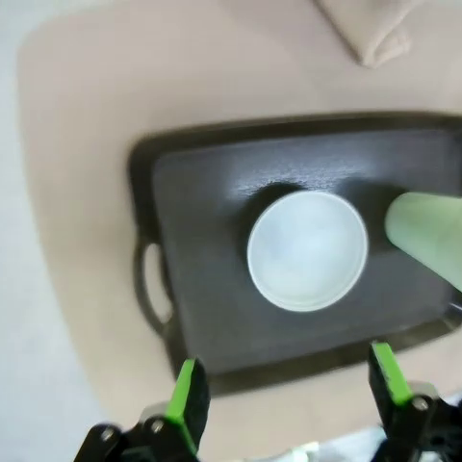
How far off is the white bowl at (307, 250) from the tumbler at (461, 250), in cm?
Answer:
Approximately 16.0 cm.
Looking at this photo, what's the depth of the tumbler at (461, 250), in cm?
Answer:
The depth is 25.8 cm.
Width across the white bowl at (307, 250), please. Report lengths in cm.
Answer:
It's about 12.8 cm across.
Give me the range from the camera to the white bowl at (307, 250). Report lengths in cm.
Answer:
36.6 cm.
